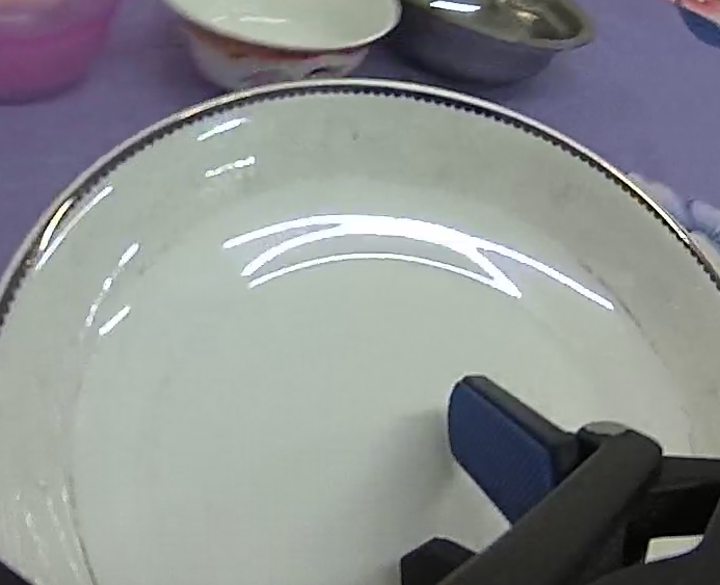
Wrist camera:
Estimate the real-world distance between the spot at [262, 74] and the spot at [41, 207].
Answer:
about 11 cm
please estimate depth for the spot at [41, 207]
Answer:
about 28 cm
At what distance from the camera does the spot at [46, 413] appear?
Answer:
about 13 cm
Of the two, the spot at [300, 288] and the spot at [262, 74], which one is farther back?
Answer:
the spot at [262, 74]
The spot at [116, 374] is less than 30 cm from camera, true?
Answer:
yes
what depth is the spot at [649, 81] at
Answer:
about 48 cm
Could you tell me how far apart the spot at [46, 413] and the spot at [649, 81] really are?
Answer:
about 46 cm
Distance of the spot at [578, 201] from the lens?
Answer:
about 19 cm
